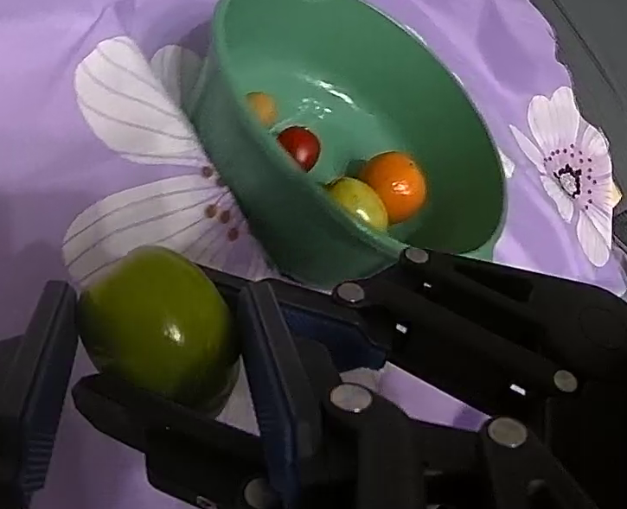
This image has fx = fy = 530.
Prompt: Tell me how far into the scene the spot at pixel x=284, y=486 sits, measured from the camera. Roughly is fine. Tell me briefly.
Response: The spot at pixel x=284, y=486 sits about 8 cm away.

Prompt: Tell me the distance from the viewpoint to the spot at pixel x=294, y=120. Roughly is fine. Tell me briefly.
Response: Close to 35 cm.

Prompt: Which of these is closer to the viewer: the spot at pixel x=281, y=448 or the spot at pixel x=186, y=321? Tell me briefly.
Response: The spot at pixel x=281, y=448 is nearer the lens.

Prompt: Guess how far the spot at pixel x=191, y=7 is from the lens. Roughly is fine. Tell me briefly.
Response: The spot at pixel x=191, y=7 sits about 35 cm away.

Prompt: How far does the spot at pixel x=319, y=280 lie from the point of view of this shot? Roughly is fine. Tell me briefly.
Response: Roughly 27 cm.

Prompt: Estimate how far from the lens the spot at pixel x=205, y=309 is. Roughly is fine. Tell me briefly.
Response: The depth is 11 cm.

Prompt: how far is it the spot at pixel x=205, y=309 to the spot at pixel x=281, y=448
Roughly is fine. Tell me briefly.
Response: My estimate is 4 cm.

